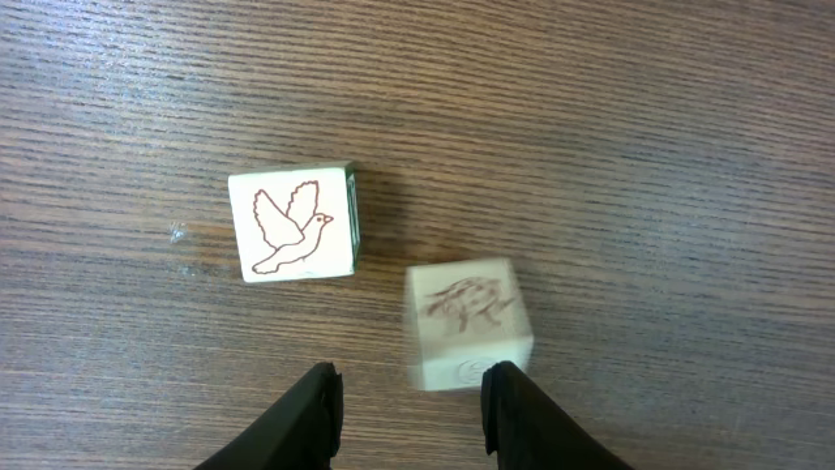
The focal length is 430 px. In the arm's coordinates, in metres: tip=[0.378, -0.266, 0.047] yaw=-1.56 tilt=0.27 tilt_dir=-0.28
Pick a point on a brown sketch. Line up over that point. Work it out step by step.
Brown sketch: at (463, 320)
Spot straight below the gripper: (408, 330)
Offset right in the image: about 0.016 m
Offset up in the image: about 0.003 m
Image right, in the arm's axes = (cos(yaw), sin(yaw)) = (cos(-1.56), sin(-1.56)) = (0.011, -1.000)
Image up, in the arm's axes = (-sin(yaw), cos(yaw)) = (1.000, 0.011)
Move = offset right * image right + offset up * image up = 0.016 * (0.011, -1.000) + 0.003 * (1.000, 0.011) = (0.003, -0.016) m
Target = tip + move = (0.378, -0.266) + (0.003, -0.016) = (0.381, -0.282) m
Distance to move = sqrt(0.003^2 + (-0.016)^2) = 0.016 m
Lined up before moving (within 0.02 m)? 0.016 < 0.02, so yes
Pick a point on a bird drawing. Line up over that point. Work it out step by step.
Bird drawing: at (292, 225)
Spot straight below the gripper: (408, 330)
Offset right in the image: about -0.032 m
Offset up in the image: about 0.031 m
Image right, in the arm's axes = (cos(yaw), sin(yaw)) = (cos(-1.56), sin(-1.56)) = (0.011, -1.000)
Image up, in the arm's axes = (-sin(yaw), cos(yaw)) = (1.000, 0.011)
Move = offset right * image right + offset up * image up = -0.032 * (0.011, -1.000) + 0.031 * (1.000, 0.011) = (0.031, 0.032) m
Target = tip + move = (0.378, -0.266) + (0.031, 0.032) = (0.409, -0.234) m
Distance to move = sqrt(0.031^2 + 0.032^2) = 0.045 m
Lined up before moving (within 0.02 m)? 0.045 >= 0.02, so no
